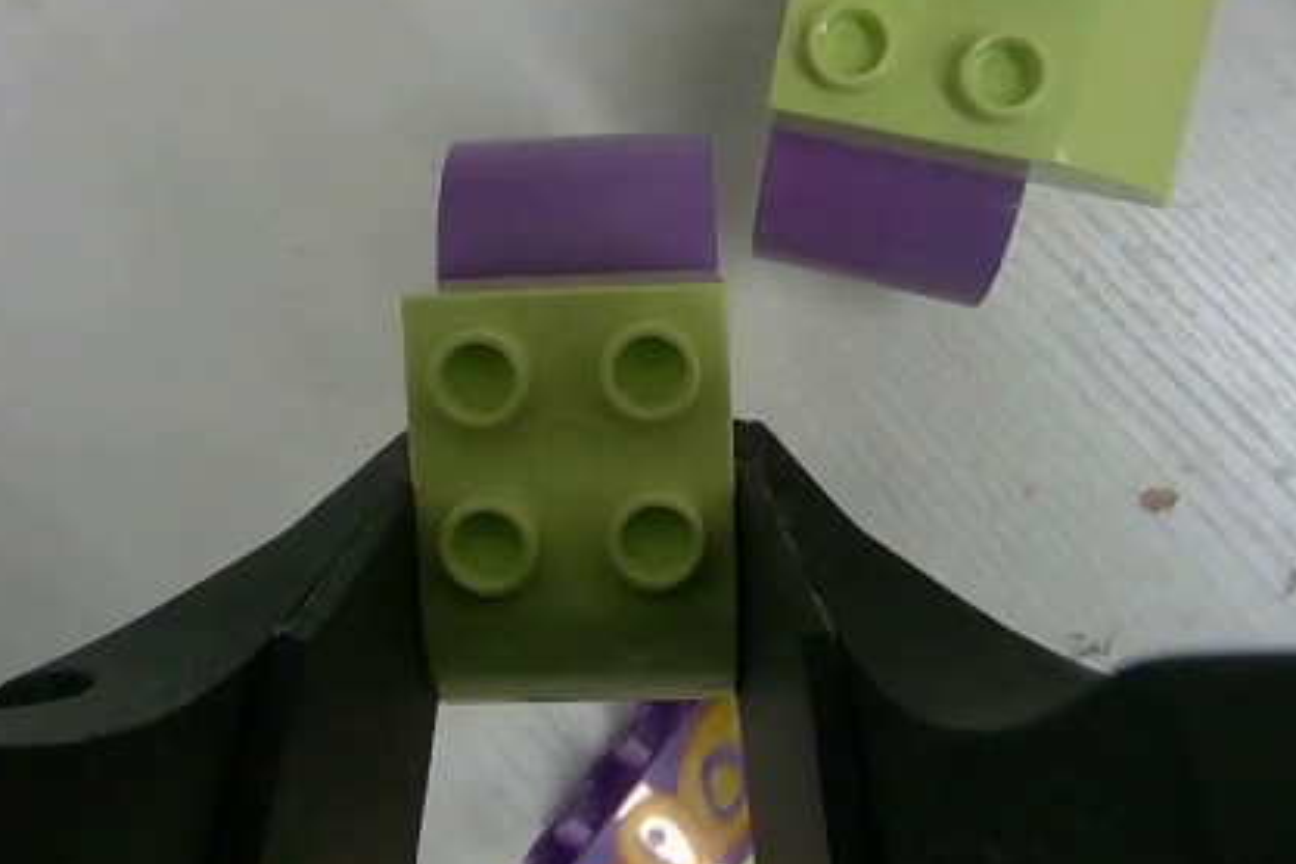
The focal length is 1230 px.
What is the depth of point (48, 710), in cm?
6.7
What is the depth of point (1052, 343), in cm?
20.2
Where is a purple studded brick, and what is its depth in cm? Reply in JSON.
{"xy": [548, 206], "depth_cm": 13.8}
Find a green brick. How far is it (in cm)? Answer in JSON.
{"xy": [996, 4], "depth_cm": 12.9}
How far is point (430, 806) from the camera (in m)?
0.22
